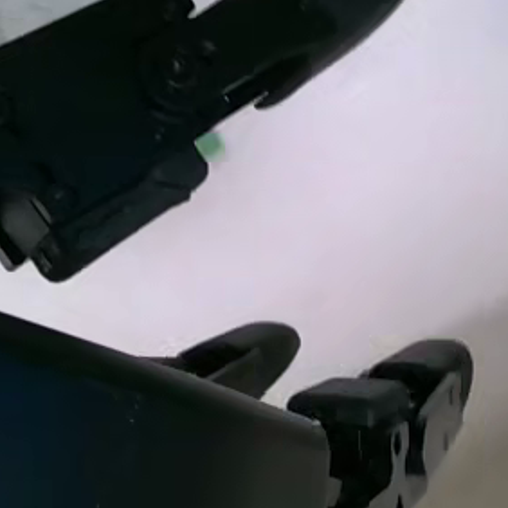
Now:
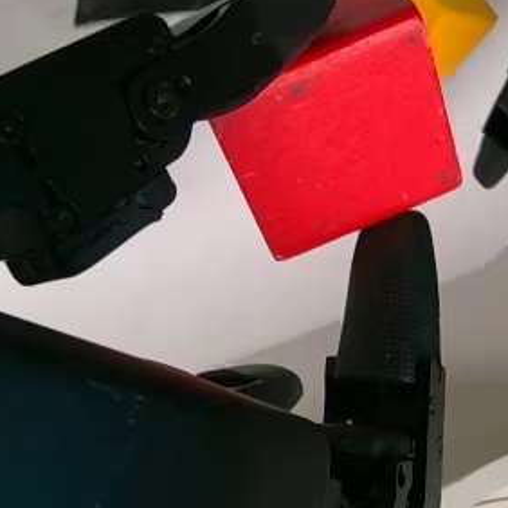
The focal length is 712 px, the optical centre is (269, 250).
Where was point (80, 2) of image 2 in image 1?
out of view
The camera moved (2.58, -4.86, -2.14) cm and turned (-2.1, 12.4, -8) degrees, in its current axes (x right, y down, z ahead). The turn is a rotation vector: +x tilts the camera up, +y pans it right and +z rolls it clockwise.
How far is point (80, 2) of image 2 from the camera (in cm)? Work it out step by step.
Match in image 1: out of view, so can't triangulate
Depth ≈ 29.9 cm
